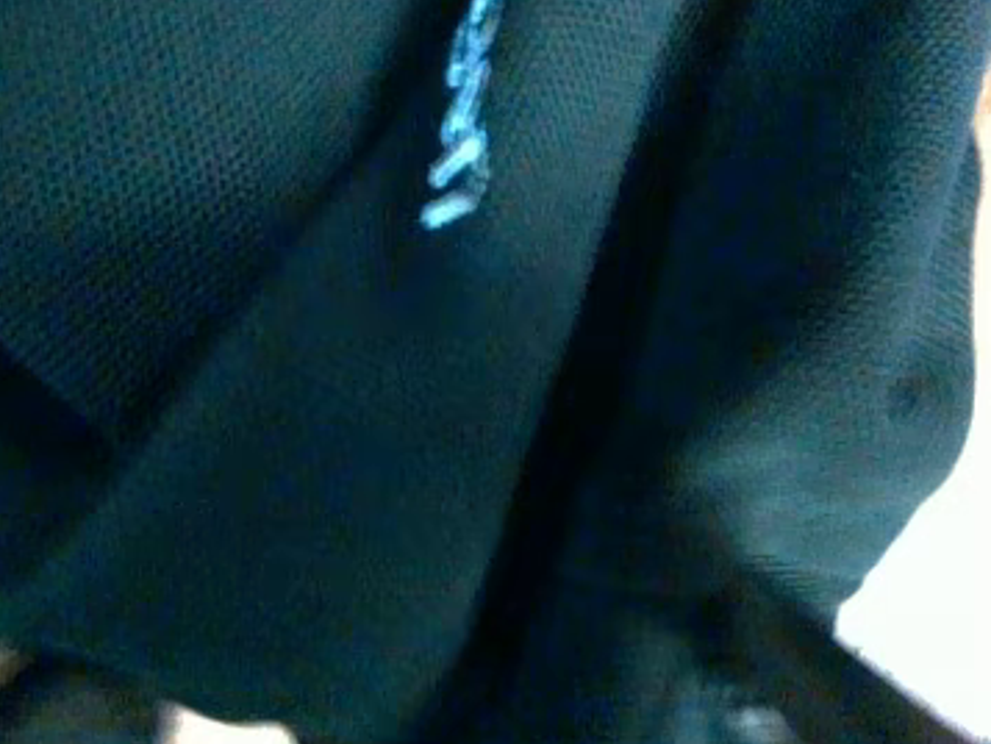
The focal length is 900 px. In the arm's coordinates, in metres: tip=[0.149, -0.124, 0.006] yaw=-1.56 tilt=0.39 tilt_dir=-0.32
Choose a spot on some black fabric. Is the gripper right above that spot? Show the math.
Black fabric: pixel (284, 453)
Where the gripper would land: (431, 629)
Offset right in the image ≈ -0.015 m
Offset up in the image ≈ 0.023 m
Image right, in the arm's axes = (cos(yaw), sin(yaw)) = (cos(-1.56), sin(-1.56)) = (0.011, -1.000)
Image up, in the arm's axes = (-sin(yaw), cos(yaw)) = (1.000, 0.011)
Move = offset right * image right + offset up * image up = -0.015 * (0.011, -1.000) + 0.023 * (1.000, 0.011) = (0.023, 0.015) m
Goal = tip + move = (0.149, -0.124) + (0.023, 0.015) = (0.172, -0.109) m
Length of the move = sqrt(0.023^2 + 0.015^2) = 0.027 m
Lined up (within 0.02 m)? 0.027 >= 0.02, so no
